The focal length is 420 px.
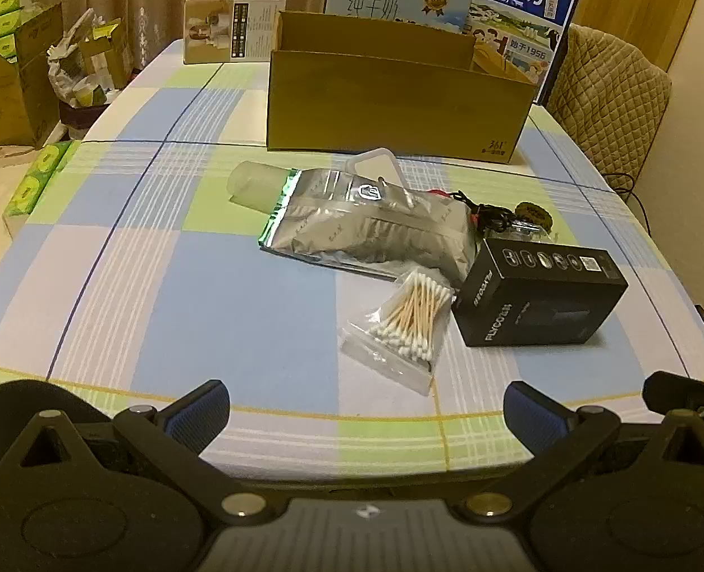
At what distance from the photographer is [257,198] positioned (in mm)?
397

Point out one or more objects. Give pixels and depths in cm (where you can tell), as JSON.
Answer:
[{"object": "black box", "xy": [540, 291], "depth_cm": 28.3}, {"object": "cardboard box", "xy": [397, 95], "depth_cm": 45.0}, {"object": "tangled cord", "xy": [481, 213]}, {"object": "silver foil pouch", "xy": [372, 232], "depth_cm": 35.1}, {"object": "milk cartons", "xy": [521, 10], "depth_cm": 64.4}]

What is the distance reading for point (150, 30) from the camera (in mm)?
1351

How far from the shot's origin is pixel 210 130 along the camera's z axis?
0.501m

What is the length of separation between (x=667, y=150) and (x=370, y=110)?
3.116 ft

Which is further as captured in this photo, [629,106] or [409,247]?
[629,106]

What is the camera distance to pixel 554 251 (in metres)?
0.299

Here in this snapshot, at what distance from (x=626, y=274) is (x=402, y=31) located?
486 millimetres

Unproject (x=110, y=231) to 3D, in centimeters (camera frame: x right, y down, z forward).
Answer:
(-23.4, -5.2, 35.6)

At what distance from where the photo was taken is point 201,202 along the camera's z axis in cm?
40.3

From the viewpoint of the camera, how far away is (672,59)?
777 millimetres

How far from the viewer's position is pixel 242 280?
1.114 feet

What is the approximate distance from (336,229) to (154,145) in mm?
290

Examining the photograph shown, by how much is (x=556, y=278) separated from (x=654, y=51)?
1.024 meters

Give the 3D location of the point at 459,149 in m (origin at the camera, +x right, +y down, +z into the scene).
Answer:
(0.141, -0.182, 0.523)

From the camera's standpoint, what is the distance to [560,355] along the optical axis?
0.332 metres

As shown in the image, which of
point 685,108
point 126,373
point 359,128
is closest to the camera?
point 126,373

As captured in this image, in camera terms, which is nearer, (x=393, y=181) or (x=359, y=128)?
(x=393, y=181)
